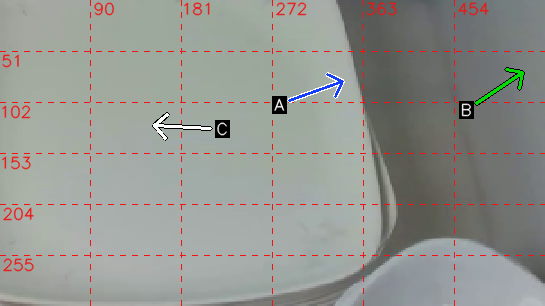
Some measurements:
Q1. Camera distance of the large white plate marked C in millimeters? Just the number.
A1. 534

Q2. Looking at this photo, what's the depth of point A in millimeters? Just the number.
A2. 547

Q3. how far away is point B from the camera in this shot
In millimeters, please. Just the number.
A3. 548

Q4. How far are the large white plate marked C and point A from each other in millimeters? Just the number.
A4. 116

